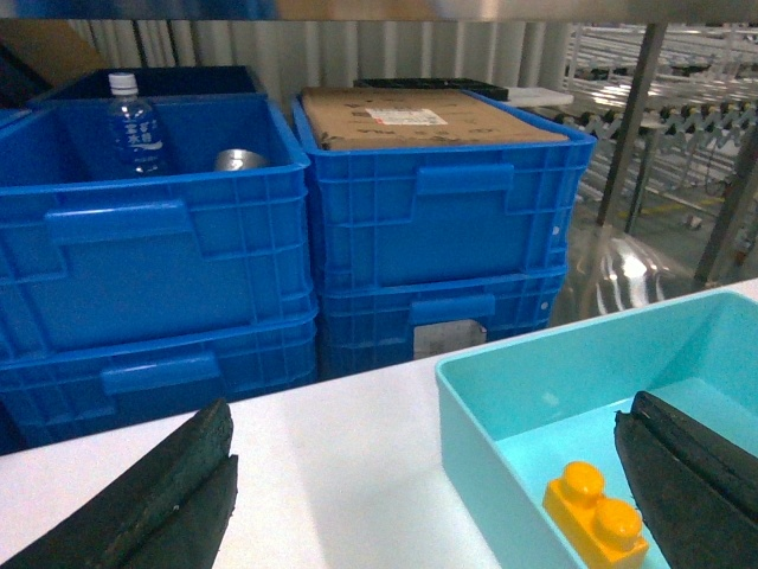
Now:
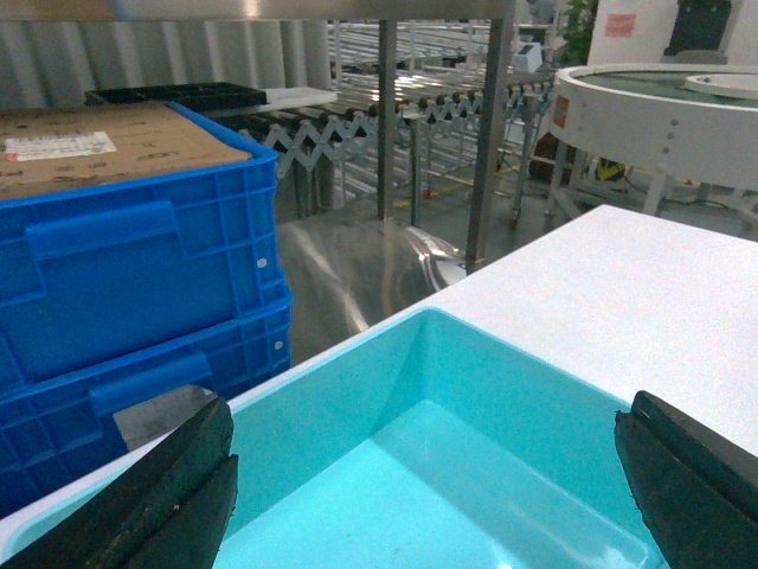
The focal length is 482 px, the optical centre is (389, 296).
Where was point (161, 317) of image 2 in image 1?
[472, 258]
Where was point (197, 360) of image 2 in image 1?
[487, 299]
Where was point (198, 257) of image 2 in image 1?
[512, 215]
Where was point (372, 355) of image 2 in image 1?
[672, 317]
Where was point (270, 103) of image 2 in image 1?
[510, 101]
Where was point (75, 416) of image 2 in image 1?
[394, 320]
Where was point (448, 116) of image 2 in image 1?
[691, 129]
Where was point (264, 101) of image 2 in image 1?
[505, 98]
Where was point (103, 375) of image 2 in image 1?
[423, 293]
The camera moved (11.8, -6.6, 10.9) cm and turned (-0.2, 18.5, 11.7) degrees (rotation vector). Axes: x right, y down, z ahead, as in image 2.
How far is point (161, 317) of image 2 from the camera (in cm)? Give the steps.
In image 1: (472, 258)
Lens distortion: small
Corrected for the turn = (472, 258) rotated by (0.2, -18.5, -11.7) degrees = (306, 256)
Shift in x = 306 - 161 = 145 px
Pixels from centre = 306 - 389 = -83 px
Depth = (focal length * move right - pixels from centre * move ahead) / shift = (482 * 11.8 - (-83) * 10.9) / 145 = (5687.6 - (-904.7)) / 145 = 6592.3 / 145 = 45.5 cm
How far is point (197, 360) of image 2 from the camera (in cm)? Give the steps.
In image 1: (487, 299)
Lens distortion: small
Corrected for the turn = (487, 299) rotated by (0.2, -18.5, -11.7) degrees = (329, 293)
Shift in x = 329 - 197 = 132 px
Pixels from centre = 329 - 389 = -60 px
Depth = (focal length * move right - pixels from centre * move ahead) / shift = (482 * 11.8 - (-60) * 10.9) / 132 = (5687.6 - (-654)) / 132 = 6341.6 / 132 = 48.0 cm
